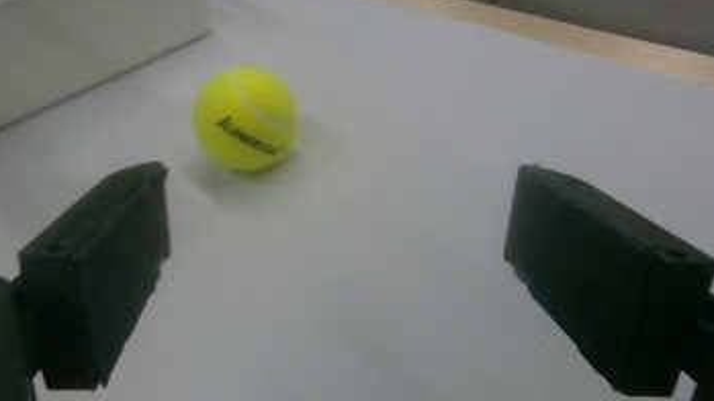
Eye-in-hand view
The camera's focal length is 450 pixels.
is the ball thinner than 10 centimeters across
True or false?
True
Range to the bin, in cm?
35.5
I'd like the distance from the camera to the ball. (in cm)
25.9
